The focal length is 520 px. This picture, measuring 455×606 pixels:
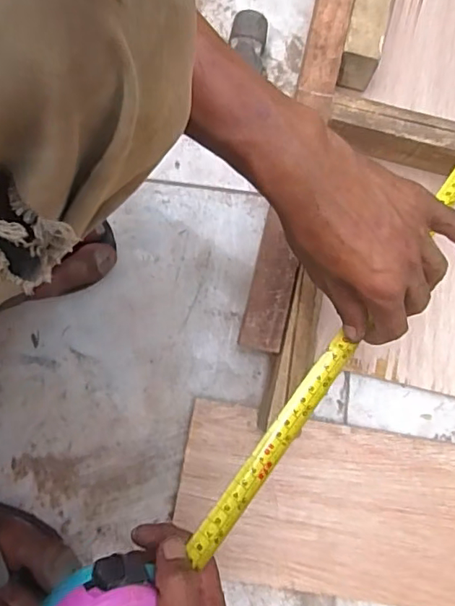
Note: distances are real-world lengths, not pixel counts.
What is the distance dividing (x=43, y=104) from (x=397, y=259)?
0.787 ft

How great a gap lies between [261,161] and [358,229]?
71 millimetres

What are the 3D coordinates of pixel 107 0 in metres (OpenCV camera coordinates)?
(-0.026, -0.069, 0.113)

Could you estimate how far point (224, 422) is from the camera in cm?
49.4

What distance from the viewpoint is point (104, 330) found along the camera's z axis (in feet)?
1.70

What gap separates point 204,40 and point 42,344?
13.50 inches

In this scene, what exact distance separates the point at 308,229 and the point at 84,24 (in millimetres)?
207

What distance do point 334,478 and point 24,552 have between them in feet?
0.90

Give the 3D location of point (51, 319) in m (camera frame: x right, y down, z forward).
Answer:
(-0.168, 0.013, 0.515)

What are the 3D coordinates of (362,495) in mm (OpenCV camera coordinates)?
(127, 177, 484)

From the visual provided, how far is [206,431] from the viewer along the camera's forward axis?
1.618 feet

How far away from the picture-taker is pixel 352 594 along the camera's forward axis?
47.3 cm

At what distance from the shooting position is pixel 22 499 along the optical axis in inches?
19.51

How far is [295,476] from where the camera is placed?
1.595 feet

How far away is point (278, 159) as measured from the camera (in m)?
0.28

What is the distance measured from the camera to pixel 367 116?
47.0cm

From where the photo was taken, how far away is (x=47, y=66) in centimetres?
11.0
